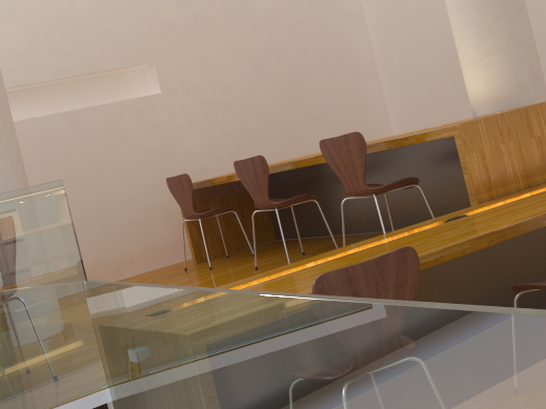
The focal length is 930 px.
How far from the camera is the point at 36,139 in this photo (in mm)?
7044

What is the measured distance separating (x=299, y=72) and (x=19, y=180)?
12.3 ft

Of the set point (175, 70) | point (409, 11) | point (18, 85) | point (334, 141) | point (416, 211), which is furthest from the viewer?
point (409, 11)

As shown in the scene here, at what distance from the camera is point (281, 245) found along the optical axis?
22.9 feet

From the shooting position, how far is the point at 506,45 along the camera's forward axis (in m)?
5.17

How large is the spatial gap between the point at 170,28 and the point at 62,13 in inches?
36.7

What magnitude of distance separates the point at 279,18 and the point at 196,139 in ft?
4.62

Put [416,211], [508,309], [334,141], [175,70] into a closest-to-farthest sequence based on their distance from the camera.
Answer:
1. [508,309]
2. [334,141]
3. [416,211]
4. [175,70]

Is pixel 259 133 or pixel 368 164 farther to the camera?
pixel 259 133

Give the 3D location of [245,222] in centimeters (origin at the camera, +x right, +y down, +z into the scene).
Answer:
(-22, 14, 732)

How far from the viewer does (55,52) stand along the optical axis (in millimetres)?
7167

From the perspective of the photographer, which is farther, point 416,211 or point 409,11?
point 409,11

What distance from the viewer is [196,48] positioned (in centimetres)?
780

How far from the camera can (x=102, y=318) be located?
10.6 ft

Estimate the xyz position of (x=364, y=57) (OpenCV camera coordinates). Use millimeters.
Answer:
(851, -1373, 8679)

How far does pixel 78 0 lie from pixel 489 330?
6490mm

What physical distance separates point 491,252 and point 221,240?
3.21m

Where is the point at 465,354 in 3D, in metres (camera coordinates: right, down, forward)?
(0.28, 0.22, 1.41)

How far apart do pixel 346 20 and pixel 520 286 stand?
5.62 metres

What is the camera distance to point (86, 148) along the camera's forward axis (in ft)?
23.8

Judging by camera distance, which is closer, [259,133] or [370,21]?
[259,133]

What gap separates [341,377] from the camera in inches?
69.8

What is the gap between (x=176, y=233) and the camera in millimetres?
7576
